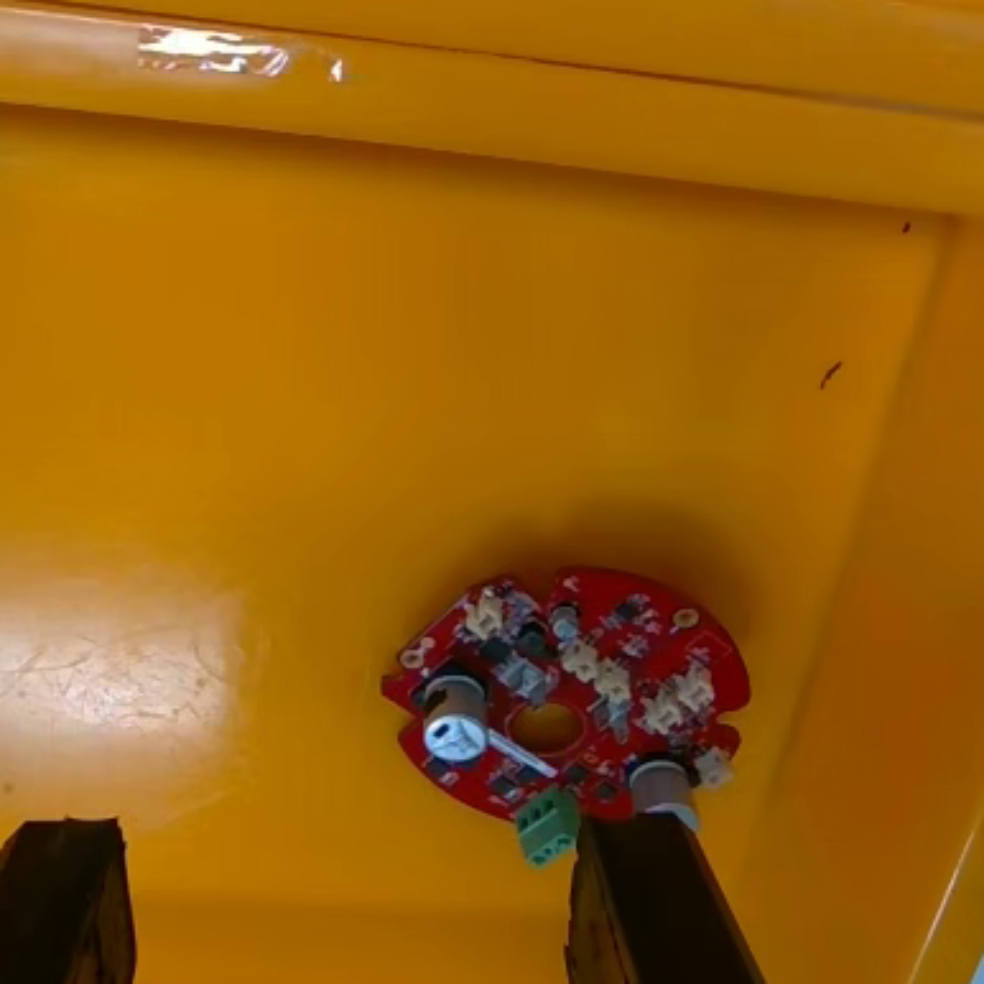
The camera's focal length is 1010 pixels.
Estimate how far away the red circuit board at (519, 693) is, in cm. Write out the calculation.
Physical size ≈ 9.4 cm
Endpoints: (383, 693), (748, 693)
Size in pixels = 748 - 383 = 365 px
Depth = focal length · physical size / size in pixels = 1010 · 9.4 / 365 = 26.0 cm
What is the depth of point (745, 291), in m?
0.234
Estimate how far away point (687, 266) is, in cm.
23.2
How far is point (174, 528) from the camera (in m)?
0.252
